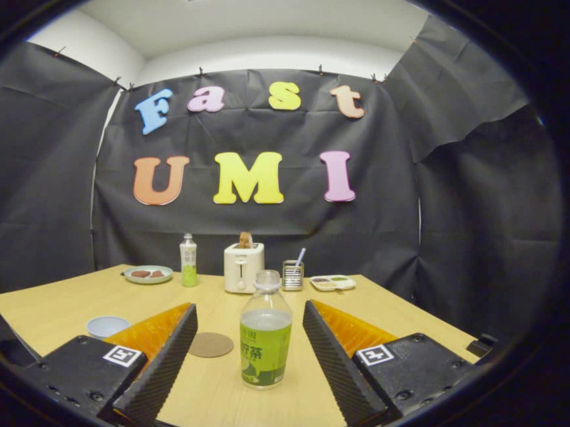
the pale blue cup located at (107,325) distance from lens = 8.2 inches
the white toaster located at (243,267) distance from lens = 24.0 inches
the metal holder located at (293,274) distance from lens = 26.4 inches
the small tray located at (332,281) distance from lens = 26.5 inches
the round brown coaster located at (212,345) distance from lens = 11.5 inches
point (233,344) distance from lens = 12.1 inches
